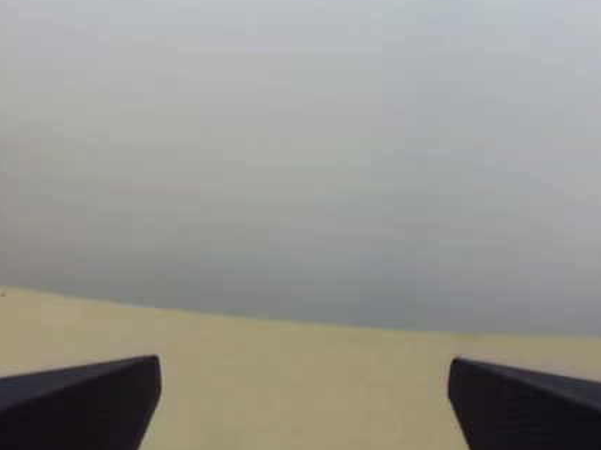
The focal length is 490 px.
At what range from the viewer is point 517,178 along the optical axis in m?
0.71

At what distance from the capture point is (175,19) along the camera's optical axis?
609 millimetres

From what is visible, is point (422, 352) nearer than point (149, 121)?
Yes

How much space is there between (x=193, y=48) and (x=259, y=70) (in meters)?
0.09

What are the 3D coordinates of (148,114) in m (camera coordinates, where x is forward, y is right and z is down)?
(0.632, -0.205, -0.151)

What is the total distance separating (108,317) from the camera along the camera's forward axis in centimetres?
42.8

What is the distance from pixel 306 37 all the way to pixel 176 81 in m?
0.18

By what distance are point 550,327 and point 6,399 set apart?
0.89 m

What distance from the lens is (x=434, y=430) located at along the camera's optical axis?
342 mm

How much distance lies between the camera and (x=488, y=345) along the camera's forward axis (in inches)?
19.50

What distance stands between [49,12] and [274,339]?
54.5 cm

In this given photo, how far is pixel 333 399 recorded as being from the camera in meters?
0.37

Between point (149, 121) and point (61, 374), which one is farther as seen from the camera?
point (149, 121)

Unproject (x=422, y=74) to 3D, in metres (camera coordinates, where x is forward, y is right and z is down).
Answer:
(0.662, 0.173, -0.216)

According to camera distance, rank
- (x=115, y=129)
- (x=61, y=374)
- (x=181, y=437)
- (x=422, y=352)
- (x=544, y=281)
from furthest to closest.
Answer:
(x=544, y=281) > (x=115, y=129) > (x=422, y=352) > (x=181, y=437) > (x=61, y=374)

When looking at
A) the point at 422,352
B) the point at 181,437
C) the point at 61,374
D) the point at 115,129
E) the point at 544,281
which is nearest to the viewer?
the point at 61,374

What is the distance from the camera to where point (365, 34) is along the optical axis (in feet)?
2.11

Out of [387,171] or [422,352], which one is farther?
[387,171]

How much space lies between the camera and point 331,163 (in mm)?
675

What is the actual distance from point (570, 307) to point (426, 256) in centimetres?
31.5

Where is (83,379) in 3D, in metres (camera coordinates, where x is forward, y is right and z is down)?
(0.073, -0.036, 0.026)

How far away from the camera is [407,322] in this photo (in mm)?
741

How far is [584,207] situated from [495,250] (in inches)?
7.52
